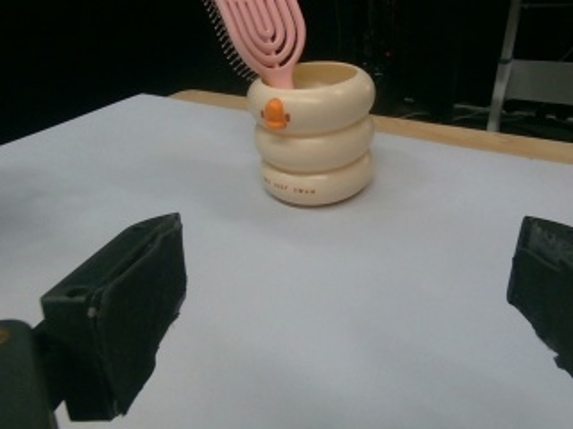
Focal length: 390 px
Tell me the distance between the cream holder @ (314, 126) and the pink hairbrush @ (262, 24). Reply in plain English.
In the real scene, the cream holder @ (314, 126) and the pink hairbrush @ (262, 24) are separated by 8.8 centimeters, point to point.

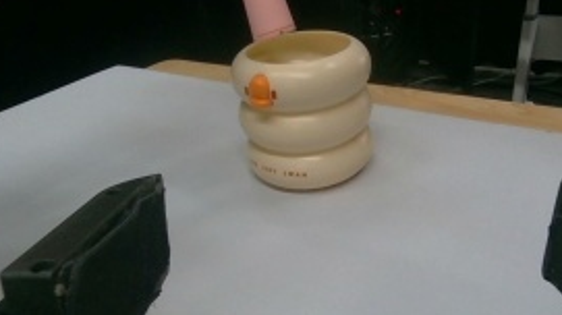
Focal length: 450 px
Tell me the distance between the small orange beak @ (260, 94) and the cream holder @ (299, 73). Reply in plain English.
In the real scene, the small orange beak @ (260, 94) and the cream holder @ (299, 73) are separated by 2.9 centimeters, point to point.

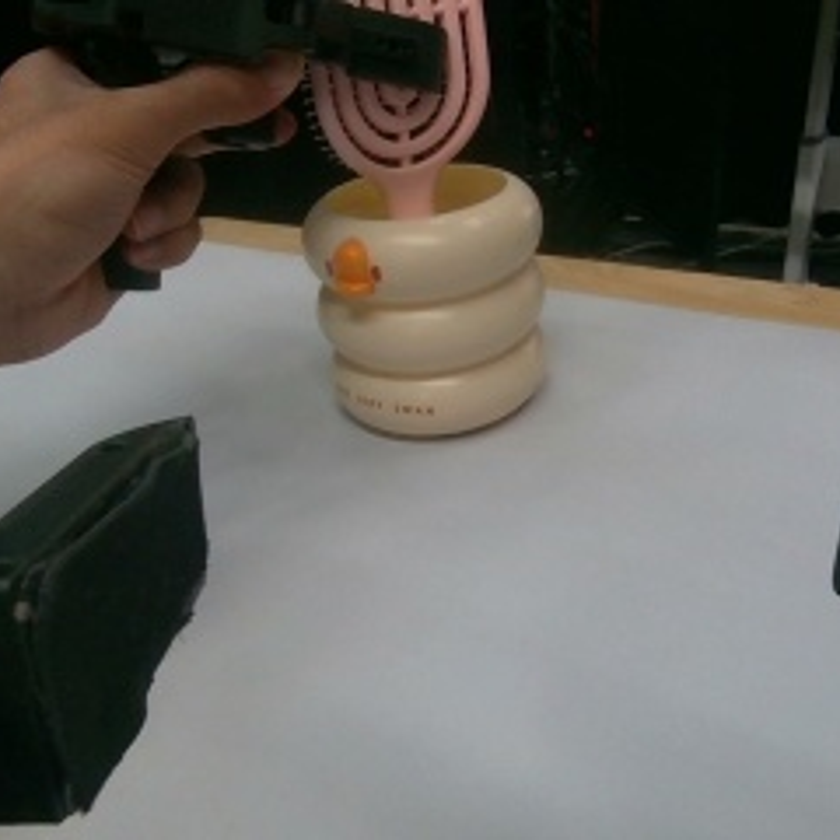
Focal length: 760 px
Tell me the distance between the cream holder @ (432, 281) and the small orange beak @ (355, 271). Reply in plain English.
In the real scene, the cream holder @ (432, 281) and the small orange beak @ (355, 271) are separated by 3.0 centimeters, point to point.

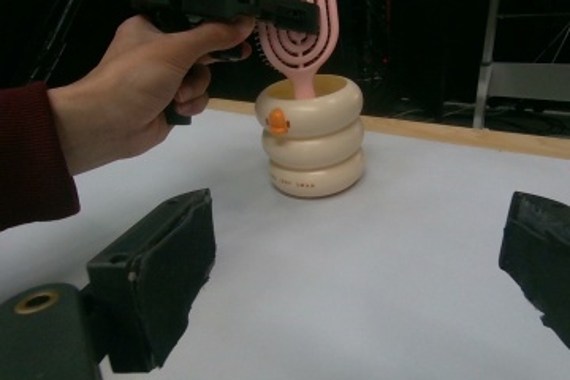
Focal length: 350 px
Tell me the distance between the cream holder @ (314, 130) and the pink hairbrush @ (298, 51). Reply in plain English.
In the real scene, the cream holder @ (314, 130) and the pink hairbrush @ (298, 51) are separated by 6.8 centimeters, point to point.

